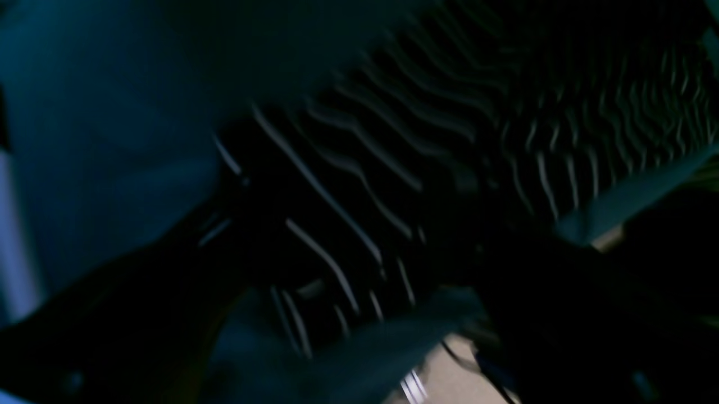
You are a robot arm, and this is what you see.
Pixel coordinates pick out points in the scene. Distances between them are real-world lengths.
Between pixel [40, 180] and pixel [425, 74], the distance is 263 millimeters.
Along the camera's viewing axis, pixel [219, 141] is 196 millimeters out.
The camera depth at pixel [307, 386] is 196 millimeters.
